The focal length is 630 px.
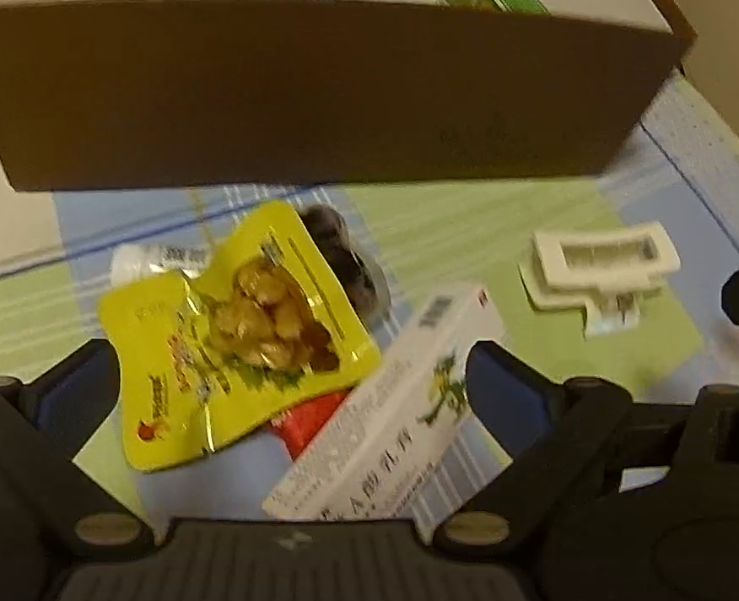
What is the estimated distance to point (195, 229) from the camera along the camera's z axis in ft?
0.967

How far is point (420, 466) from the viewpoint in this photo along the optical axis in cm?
23.8

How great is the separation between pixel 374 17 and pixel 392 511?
188mm

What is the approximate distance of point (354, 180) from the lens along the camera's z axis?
1.059 feet

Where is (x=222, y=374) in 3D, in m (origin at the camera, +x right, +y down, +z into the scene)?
(-0.058, 0.030, 0.246)

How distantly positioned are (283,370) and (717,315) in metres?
0.254

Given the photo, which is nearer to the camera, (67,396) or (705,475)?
(705,475)

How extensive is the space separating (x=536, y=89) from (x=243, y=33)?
141 millimetres

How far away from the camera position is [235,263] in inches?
9.64

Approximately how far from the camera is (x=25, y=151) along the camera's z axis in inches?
10.04

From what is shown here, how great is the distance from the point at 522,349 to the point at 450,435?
0.073 m

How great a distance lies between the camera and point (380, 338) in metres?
0.290

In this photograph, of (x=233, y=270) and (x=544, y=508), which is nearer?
(x=544, y=508)

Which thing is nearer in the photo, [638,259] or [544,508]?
[544,508]

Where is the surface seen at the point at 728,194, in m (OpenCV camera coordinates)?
(0.251, -0.062, 0.381)

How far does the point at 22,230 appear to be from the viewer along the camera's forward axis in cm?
27.4

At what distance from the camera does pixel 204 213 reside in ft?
0.983

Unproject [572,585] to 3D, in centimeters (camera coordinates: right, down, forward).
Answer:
(2.1, 2.9, 5.7)

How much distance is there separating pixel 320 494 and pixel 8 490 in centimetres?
14.9

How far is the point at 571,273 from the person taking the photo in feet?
0.961

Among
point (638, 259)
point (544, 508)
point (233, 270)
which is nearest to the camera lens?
point (544, 508)

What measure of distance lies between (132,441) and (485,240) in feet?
0.655

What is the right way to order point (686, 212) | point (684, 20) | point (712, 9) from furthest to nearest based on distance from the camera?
point (712, 9), point (686, 212), point (684, 20)
